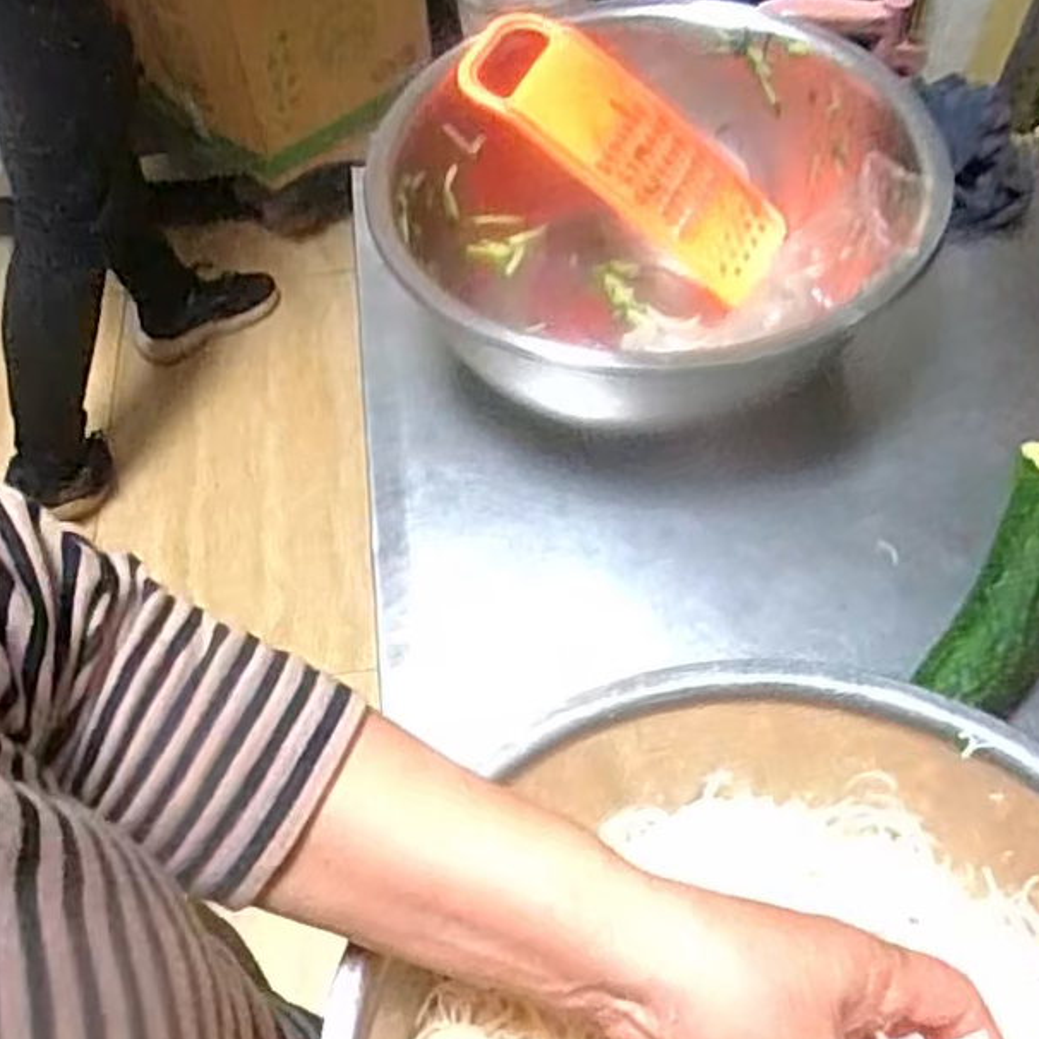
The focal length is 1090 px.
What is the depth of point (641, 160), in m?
0.707
